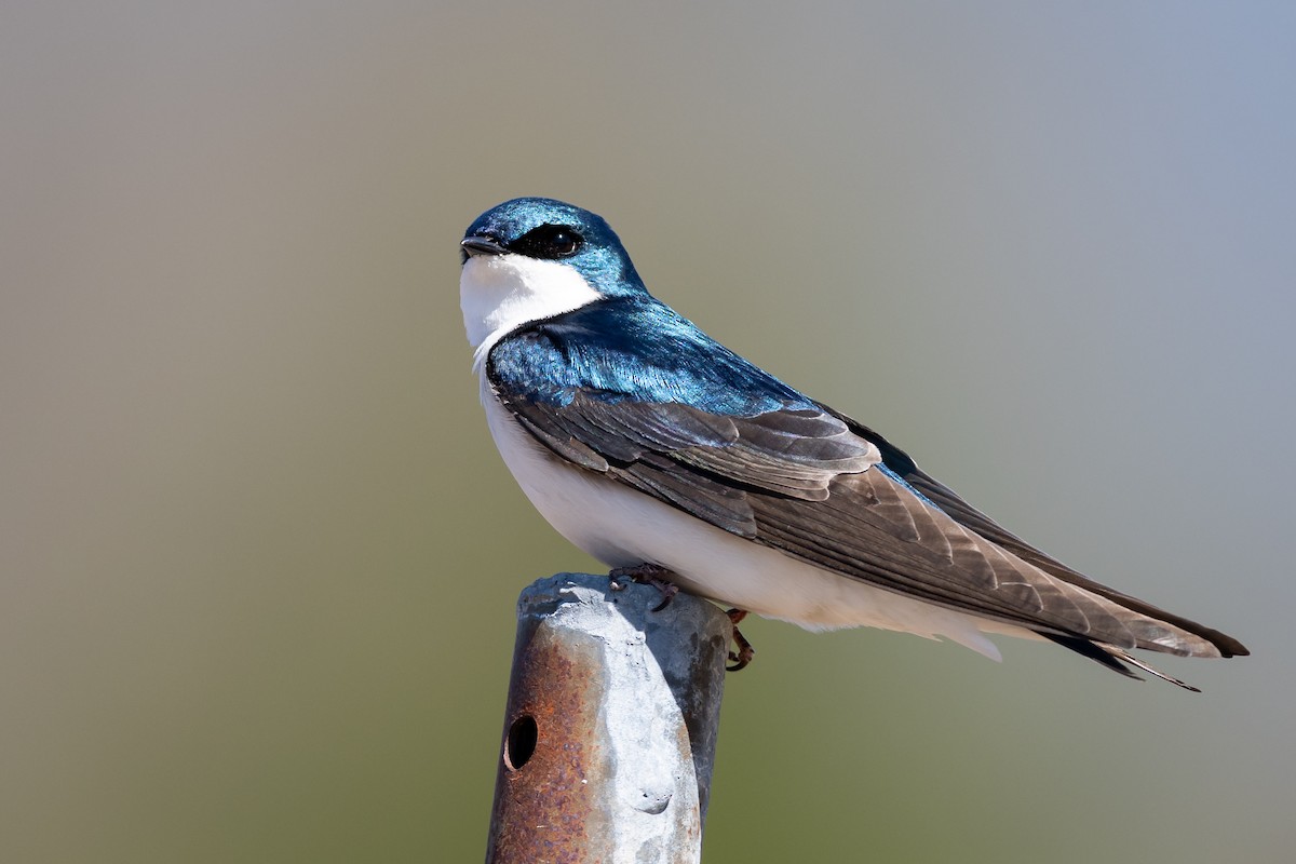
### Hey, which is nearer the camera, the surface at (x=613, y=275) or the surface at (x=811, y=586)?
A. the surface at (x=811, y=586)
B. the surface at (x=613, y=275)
A

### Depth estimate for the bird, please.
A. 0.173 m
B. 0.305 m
B

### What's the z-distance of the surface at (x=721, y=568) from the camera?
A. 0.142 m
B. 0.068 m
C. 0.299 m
C

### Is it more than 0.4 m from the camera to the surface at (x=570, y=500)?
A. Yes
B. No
B

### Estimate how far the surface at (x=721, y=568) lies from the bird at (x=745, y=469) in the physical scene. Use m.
0.017 m

